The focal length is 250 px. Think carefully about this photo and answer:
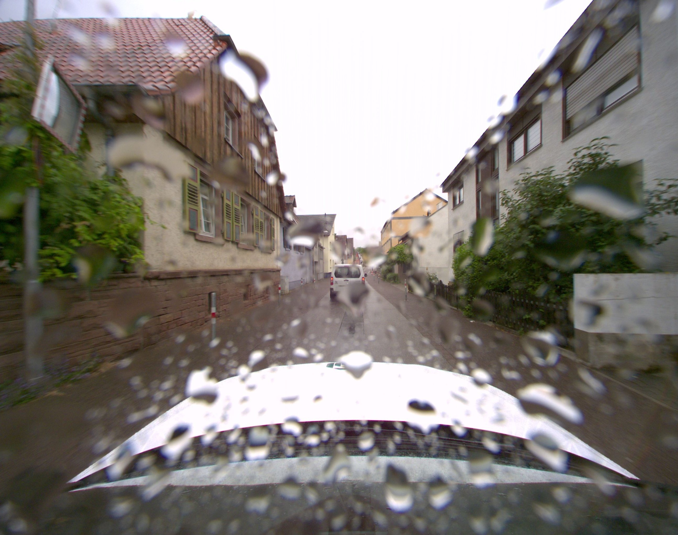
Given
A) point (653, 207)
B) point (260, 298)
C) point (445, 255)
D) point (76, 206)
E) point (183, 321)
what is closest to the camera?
point (76, 206)

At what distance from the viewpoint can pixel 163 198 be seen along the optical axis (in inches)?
188

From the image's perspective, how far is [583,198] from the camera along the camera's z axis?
3880mm

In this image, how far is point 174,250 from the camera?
16.9 ft

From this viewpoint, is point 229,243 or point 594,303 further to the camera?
point 229,243

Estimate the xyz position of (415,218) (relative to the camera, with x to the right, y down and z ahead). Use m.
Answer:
(10.59, -7.00, 37.62)

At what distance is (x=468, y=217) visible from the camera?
40.6ft

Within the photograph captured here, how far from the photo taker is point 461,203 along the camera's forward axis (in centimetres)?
1337

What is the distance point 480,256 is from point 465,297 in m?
1.38

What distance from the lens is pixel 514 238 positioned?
4.55 m

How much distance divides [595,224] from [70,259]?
286 inches

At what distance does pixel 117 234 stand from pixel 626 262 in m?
8.48

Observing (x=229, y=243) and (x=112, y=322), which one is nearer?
(x=112, y=322)

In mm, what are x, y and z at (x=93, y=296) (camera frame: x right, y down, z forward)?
(-3561, 424, 3609)

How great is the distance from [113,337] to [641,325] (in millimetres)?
7786

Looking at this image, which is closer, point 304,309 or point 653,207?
point 653,207

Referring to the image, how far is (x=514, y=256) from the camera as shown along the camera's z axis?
552 centimetres

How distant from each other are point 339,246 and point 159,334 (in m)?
59.8

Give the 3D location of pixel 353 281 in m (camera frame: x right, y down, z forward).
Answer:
(0.48, 0.74, 12.07)

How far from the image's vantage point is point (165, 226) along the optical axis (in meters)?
4.49

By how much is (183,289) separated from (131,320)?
127 cm

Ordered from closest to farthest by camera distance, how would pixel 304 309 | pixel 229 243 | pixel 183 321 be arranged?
pixel 183 321, pixel 229 243, pixel 304 309

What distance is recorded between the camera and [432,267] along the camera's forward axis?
1939cm
